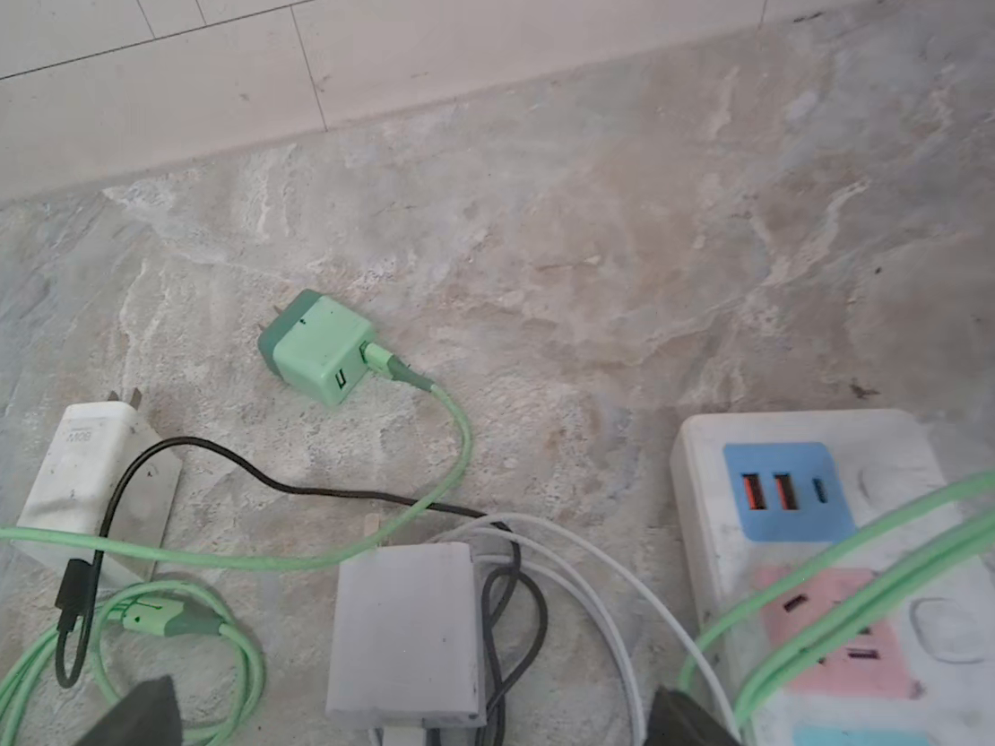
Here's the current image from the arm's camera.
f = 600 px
If some code reports x(the grey charger located at [409, 631]) > x(the white charger located at [95, 490]) for this photo, which way across the image, right or left, does its x-axis run?
Answer:
Right
If the grey charger located at [409, 631] is tapped gently on its right side as the camera sees it, so it shifts a bit, are the white charger located at [95, 490] and the grey charger located at [409, 631] closer together or further apart afterwards?
Answer:
Closer together
